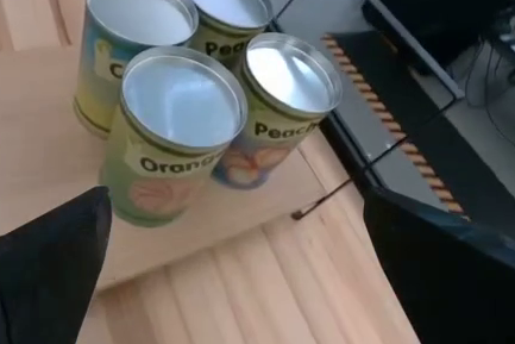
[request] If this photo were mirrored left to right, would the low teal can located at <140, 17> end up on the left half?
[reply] no
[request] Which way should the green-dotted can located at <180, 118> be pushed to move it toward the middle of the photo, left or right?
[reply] right
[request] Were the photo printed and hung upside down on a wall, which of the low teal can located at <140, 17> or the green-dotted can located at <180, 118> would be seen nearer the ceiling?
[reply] the green-dotted can
